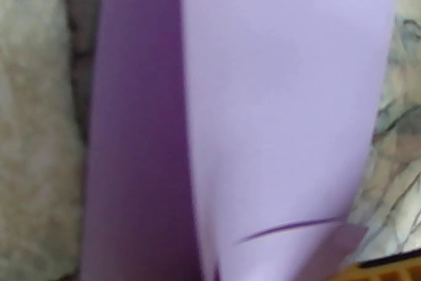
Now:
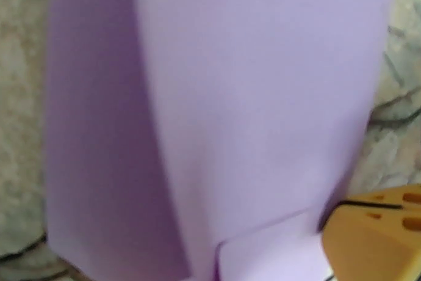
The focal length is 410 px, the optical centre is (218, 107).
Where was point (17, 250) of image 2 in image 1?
out of view
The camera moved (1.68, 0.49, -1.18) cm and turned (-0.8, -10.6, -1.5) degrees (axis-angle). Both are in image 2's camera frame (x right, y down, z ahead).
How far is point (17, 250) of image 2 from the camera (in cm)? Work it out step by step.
Match in image 1: out of view, so can't triangulate
Depth ~ 7.8 cm
